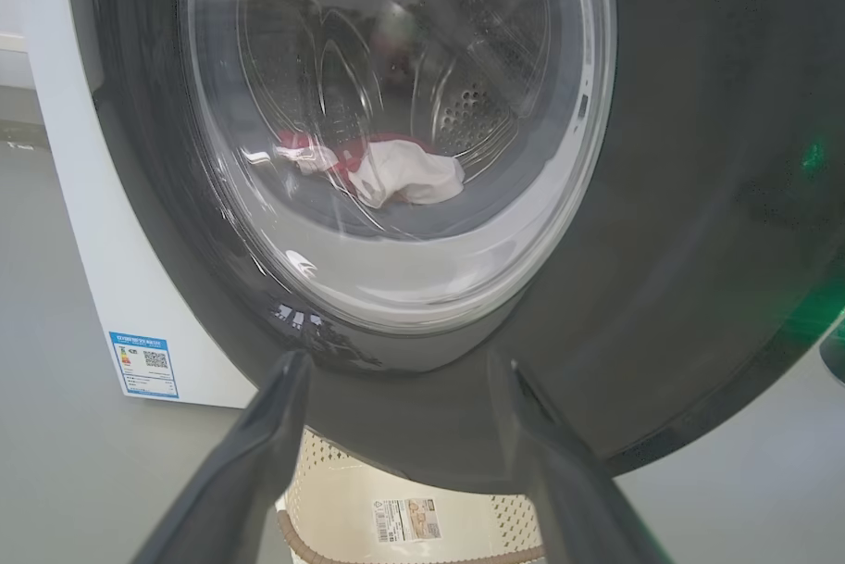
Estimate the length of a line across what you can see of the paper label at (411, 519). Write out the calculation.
True span ~ 8.0 cm
Opposite edges: (375, 522), (437, 517)
Span in pixels = sqrt((437 - 375)**2 + (522 - 517)**2) = 62 px
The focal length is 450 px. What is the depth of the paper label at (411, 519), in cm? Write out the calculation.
Distance = focal length * true span / span in pixels = 450 * 8.0 / 62 = 58.1 cm
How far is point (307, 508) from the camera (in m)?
0.56
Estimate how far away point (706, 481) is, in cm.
70.8
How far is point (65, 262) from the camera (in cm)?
83.4
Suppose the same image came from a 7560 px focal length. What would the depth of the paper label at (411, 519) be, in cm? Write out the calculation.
Distance = focal length * true span / span in pixels = 7560 * 8.0 / 62 = 975.5 cm
